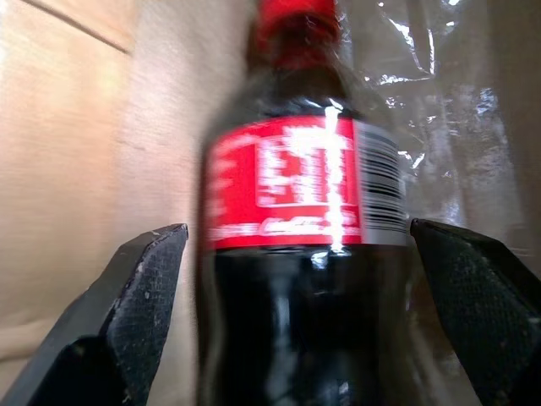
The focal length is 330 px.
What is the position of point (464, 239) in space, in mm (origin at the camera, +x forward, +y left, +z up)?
(79, -47, -9)

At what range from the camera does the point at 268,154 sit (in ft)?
0.299

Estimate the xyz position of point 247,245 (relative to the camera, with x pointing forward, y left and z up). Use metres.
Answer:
(0.089, 0.005, -0.012)

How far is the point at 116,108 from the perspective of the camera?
0.101 m

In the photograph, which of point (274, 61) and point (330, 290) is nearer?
point (330, 290)

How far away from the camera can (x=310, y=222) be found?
0.283ft

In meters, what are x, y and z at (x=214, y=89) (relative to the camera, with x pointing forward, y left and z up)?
(0.125, 0.020, 0.043)

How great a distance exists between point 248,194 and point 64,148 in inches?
2.02

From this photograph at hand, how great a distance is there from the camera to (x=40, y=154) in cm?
8.5

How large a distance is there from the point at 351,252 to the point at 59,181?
0.257ft

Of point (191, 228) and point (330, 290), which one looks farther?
point (191, 228)

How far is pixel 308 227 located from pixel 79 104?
2.88 inches

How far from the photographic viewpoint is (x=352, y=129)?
0.094 metres

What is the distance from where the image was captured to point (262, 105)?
10.4 centimetres

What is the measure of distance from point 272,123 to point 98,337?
0.219 feet

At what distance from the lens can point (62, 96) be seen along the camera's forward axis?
91 mm

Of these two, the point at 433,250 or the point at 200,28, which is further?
the point at 200,28

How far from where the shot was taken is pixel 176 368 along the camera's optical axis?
97 mm

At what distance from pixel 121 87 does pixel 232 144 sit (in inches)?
1.57

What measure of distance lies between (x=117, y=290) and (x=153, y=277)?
0.012 metres

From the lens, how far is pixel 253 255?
0.089m
